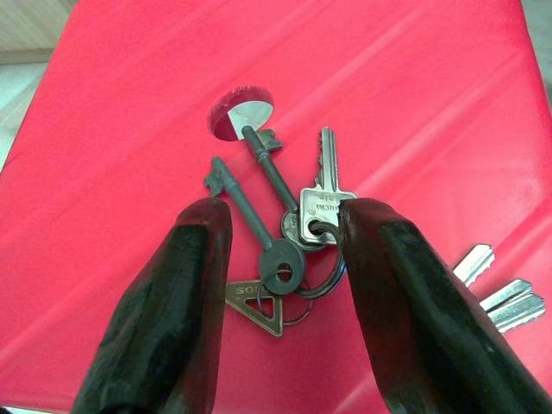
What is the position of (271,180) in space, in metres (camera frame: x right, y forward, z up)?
(-0.001, 0.141, 0.009)

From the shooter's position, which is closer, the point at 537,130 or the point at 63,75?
the point at 537,130

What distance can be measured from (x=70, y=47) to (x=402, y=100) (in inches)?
7.92

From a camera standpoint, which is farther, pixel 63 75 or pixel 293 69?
pixel 63 75

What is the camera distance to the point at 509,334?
0.107m

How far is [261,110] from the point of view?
0.535 ft

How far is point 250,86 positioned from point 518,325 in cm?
14.5

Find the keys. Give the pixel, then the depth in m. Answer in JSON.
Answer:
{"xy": [288, 220], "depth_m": 0.130}

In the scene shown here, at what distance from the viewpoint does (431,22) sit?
6.47 inches

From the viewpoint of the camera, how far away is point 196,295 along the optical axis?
6.0 cm

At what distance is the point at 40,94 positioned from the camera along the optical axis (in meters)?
0.201

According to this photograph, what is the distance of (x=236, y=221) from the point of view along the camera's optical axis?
14.0cm

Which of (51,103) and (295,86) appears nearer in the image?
(295,86)

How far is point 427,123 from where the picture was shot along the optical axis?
0.142 m

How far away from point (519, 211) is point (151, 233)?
14.0 cm

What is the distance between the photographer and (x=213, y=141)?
161 millimetres

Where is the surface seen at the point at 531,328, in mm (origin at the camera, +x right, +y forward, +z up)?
(80, 106, -39)
